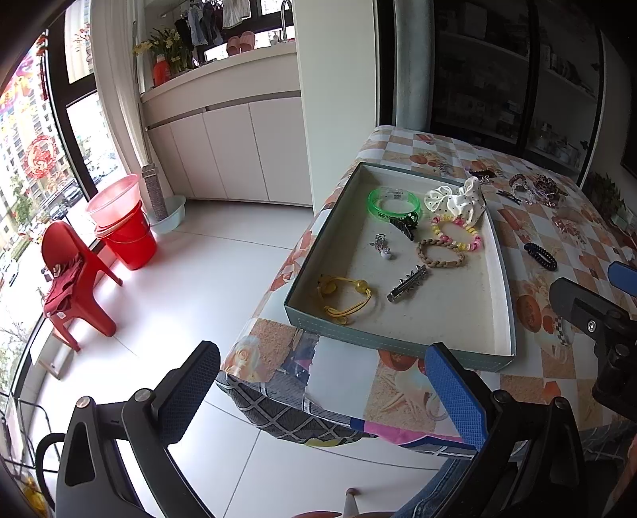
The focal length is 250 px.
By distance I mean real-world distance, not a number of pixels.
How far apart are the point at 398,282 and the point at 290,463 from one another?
659 millimetres

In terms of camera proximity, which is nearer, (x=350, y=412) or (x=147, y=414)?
(x=147, y=414)

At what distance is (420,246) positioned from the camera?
273 millimetres

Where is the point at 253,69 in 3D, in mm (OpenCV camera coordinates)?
(-278, -832, 726)

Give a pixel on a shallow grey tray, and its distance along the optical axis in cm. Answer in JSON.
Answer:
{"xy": [503, 287], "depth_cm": 20.5}

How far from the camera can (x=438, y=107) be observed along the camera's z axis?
84.7 centimetres

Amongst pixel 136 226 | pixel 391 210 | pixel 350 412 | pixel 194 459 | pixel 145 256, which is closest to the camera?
pixel 350 412

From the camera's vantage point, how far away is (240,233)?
4.078 feet

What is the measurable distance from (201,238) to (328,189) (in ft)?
2.54

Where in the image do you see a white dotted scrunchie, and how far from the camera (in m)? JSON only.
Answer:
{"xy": [458, 199], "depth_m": 0.293}

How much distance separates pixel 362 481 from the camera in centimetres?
51.3

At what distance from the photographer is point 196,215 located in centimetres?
140.8

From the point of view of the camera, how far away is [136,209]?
100.8 cm

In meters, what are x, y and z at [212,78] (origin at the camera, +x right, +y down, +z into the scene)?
(-0.494, -0.881, 0.775)

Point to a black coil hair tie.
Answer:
(540,256)

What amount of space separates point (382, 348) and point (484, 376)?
10.7 centimetres

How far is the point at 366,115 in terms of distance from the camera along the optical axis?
0.68 metres

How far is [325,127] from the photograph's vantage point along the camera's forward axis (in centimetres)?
76.1

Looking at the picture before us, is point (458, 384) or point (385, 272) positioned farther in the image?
point (385, 272)

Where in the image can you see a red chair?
[87,286]

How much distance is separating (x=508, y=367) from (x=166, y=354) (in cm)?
104.7

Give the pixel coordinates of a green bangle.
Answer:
(393, 203)
